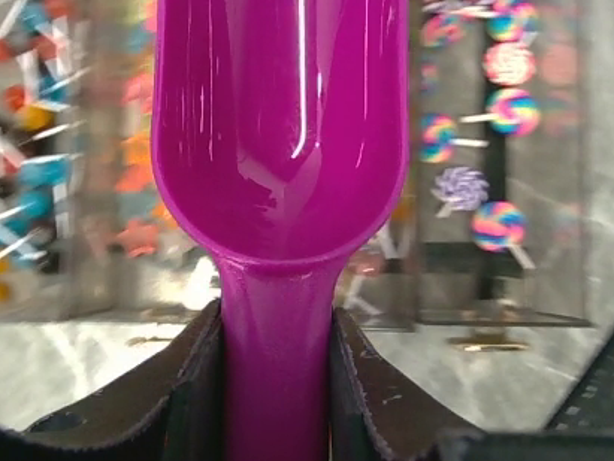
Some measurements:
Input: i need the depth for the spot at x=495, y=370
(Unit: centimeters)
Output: 32.4 cm
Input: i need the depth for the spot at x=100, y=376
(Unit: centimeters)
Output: 32.4 cm
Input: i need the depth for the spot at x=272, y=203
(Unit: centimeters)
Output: 13.9 cm
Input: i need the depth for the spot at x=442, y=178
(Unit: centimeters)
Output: 32.7 cm
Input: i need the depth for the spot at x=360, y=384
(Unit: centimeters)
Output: 9.2 cm
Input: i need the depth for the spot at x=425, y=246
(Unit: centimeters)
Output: 32.8 cm
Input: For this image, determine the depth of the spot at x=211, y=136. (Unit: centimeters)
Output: 14.3 cm
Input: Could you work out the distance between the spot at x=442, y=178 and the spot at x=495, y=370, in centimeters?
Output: 11.2 cm
